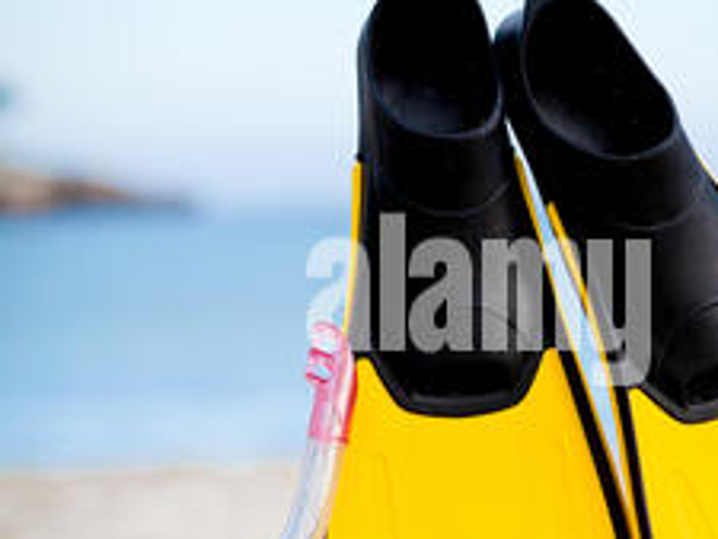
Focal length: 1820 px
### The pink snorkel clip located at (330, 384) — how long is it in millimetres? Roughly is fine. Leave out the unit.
70

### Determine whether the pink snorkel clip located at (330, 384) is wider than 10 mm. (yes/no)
yes

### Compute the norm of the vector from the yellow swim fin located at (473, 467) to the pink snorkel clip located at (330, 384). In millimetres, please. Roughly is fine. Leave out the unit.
116

